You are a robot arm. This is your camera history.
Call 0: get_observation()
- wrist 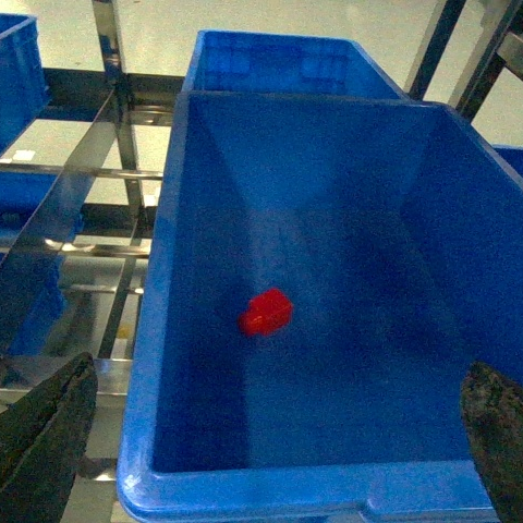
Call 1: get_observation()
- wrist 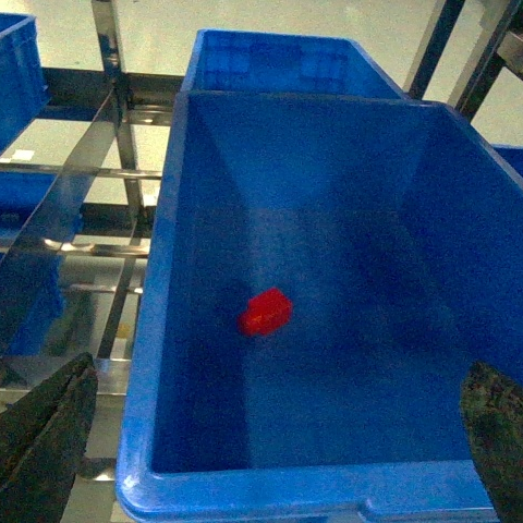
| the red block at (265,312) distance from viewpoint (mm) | 464 |
